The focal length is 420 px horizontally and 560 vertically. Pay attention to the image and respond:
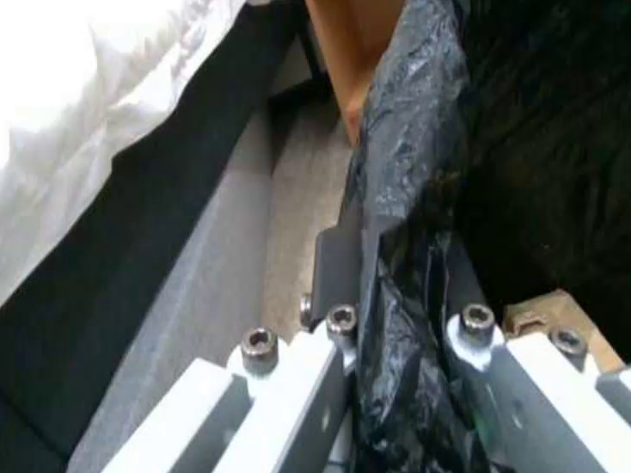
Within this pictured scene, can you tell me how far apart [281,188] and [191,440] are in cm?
89.0

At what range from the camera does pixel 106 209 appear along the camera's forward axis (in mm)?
419

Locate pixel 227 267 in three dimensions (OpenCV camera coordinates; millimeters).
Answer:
(-120, 31, 590)

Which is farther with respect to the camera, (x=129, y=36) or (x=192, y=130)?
(x=192, y=130)

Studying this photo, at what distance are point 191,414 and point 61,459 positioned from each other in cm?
35.7

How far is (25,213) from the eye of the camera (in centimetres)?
30.2

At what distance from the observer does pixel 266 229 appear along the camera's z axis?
2.724 ft

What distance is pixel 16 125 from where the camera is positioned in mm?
286

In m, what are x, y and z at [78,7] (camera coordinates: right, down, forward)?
(-0.196, -0.143, 0.356)

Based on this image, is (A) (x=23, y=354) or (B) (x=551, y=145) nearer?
(B) (x=551, y=145)

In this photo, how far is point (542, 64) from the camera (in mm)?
165

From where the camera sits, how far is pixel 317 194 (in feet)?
2.891

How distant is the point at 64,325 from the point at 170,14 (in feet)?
0.895

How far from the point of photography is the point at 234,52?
0.688 metres

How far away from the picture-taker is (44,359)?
355 millimetres

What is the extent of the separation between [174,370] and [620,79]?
0.423 m

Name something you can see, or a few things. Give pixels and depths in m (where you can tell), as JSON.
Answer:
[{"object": "bin", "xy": [586, 128], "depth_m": 0.184}, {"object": "brown paper", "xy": [564, 317]}]

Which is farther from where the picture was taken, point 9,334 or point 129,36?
point 129,36
